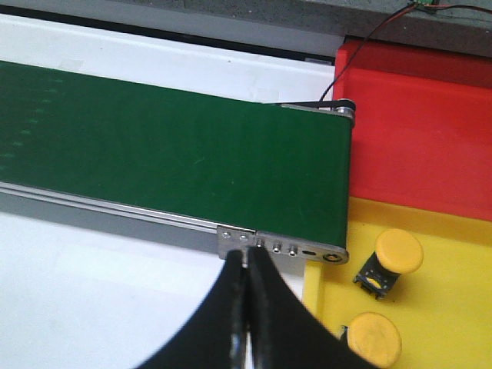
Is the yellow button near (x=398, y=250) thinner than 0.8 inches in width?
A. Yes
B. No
B. No
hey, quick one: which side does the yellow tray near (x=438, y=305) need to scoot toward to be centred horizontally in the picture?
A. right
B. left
B. left
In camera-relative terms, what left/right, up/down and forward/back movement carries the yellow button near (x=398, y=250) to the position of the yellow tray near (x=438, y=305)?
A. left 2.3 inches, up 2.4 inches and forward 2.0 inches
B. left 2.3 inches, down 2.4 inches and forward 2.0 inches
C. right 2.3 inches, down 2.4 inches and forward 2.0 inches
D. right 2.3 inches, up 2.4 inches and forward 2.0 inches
C. right 2.3 inches, down 2.4 inches and forward 2.0 inches
